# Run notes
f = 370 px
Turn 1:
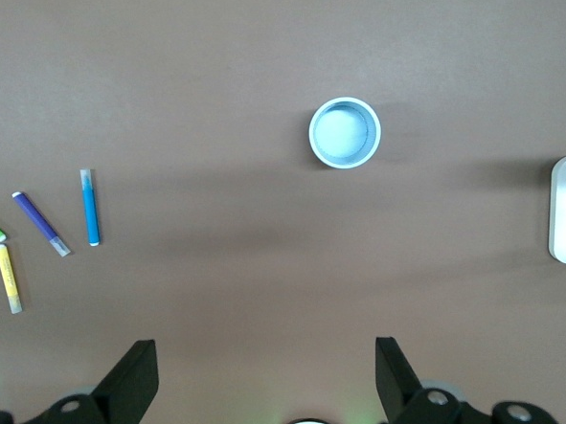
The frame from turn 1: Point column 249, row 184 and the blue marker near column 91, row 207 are 269 mm apart.
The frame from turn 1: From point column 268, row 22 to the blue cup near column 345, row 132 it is 194 mm.
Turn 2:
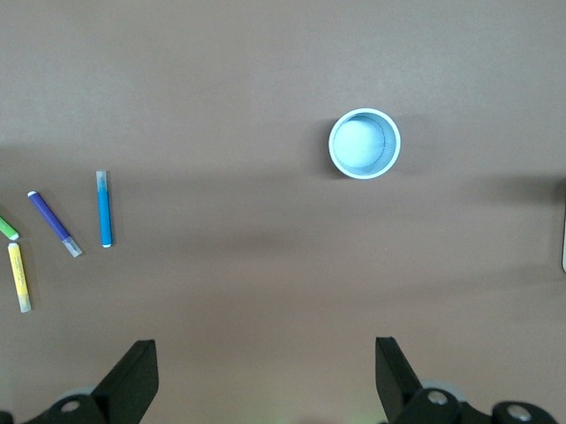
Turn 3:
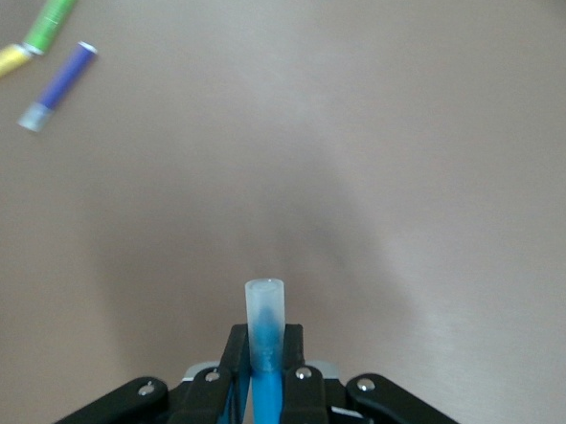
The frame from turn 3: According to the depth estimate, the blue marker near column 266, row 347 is 146 mm from the camera.
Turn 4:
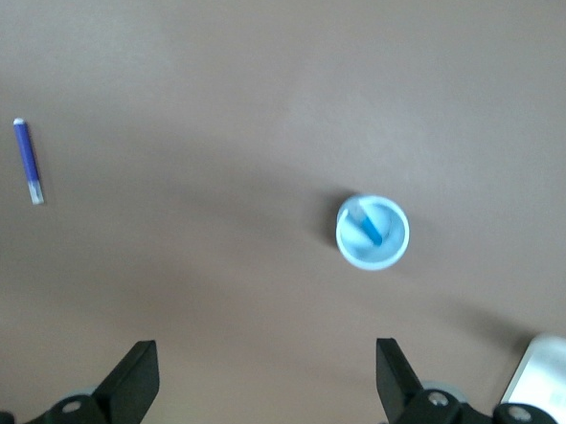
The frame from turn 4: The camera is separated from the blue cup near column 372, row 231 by 545 mm.
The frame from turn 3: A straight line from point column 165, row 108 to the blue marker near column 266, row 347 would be 360 mm long.
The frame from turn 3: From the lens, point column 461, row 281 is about 311 mm away.
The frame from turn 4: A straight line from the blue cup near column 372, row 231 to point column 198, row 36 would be 380 mm long.
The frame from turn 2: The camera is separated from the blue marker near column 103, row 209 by 621 mm.
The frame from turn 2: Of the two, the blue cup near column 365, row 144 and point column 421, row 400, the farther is the blue cup near column 365, row 144.
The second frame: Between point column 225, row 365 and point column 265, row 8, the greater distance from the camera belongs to point column 225, row 365.
